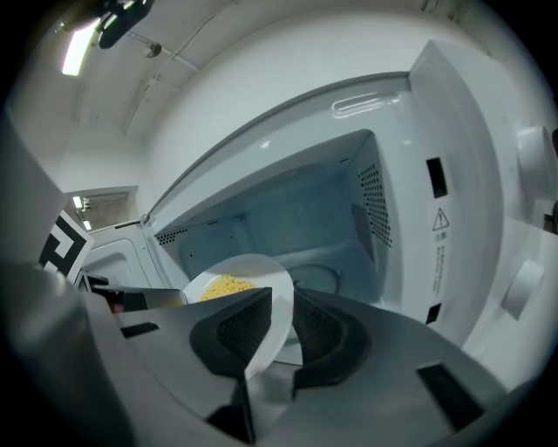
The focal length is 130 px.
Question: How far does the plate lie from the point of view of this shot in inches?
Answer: 4.2 inches

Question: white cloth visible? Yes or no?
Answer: no

